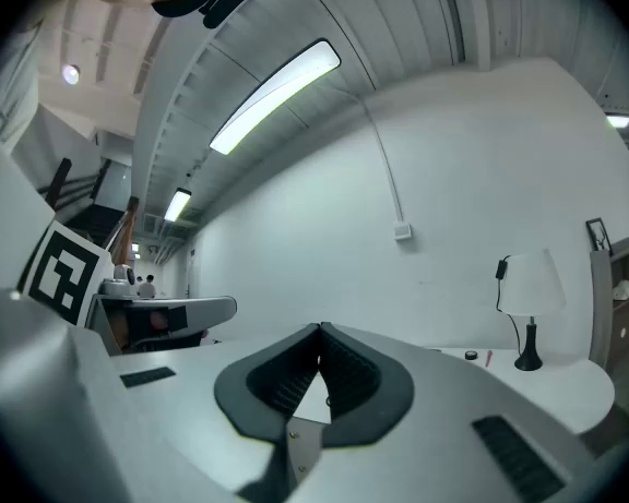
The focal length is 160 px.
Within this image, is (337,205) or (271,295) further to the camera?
(271,295)

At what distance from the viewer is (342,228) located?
3.263ft

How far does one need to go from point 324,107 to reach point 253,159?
1.023m

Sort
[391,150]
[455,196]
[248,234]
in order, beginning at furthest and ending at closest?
1. [248,234]
2. [391,150]
3. [455,196]

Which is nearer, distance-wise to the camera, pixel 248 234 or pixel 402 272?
pixel 402 272

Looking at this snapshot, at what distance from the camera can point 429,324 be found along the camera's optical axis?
0.635m

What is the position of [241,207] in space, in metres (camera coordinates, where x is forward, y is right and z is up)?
(1.844, -0.862, 0.510)

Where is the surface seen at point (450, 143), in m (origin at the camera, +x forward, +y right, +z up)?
(0.632, 0.735, 0.588)

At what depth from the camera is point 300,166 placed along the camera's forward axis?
1.314 meters

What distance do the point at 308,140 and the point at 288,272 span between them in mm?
1168

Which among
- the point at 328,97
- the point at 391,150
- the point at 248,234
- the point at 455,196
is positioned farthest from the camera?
the point at 248,234

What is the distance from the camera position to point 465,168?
587mm

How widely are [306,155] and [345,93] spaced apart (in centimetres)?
62.4

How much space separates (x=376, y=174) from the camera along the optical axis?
89.6 cm

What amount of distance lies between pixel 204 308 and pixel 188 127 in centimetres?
200.2

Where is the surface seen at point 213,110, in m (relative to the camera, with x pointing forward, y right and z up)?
(1.087, -0.934, 1.255)

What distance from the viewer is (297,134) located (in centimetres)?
142.6

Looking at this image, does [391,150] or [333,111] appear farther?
[333,111]

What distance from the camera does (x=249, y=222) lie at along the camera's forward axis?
1.679 metres

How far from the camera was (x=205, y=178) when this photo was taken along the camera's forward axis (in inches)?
76.89

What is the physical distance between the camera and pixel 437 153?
0.679 m

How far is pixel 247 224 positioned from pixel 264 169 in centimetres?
62.9

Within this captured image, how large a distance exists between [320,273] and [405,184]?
0.728 metres
